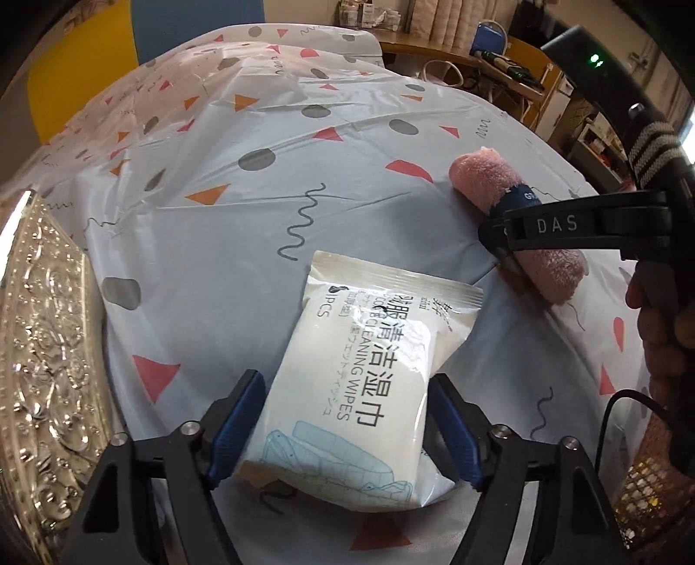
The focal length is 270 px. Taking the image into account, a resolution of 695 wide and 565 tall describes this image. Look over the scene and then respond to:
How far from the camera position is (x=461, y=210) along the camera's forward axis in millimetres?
179

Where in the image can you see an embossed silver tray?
[39,348]

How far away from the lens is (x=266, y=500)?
0.09 m

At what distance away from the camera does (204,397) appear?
110 mm

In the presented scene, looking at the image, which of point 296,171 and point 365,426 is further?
point 296,171

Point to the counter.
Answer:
(243, 244)

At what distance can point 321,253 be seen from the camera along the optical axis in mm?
145

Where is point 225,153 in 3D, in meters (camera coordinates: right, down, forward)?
(-0.105, -0.132, 0.190)

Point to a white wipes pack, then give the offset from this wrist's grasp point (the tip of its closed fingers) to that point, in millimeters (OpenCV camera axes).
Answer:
(369, 383), offset (9, -6, -37)

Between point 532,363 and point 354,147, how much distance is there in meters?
0.21

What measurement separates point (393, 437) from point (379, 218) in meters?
0.13

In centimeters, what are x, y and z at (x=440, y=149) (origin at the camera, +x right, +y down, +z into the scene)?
(9.3, -15.2, 21.9)

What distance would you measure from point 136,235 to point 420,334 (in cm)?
19.9

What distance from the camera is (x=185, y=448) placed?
0.06 meters

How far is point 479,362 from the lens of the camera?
0.13 m

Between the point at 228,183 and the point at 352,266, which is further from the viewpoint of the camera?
the point at 228,183

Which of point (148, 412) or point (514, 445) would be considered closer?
point (514, 445)

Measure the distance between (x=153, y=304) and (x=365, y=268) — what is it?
0.412ft

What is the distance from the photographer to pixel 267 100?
0.22 m

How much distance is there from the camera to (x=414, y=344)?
0.337 feet
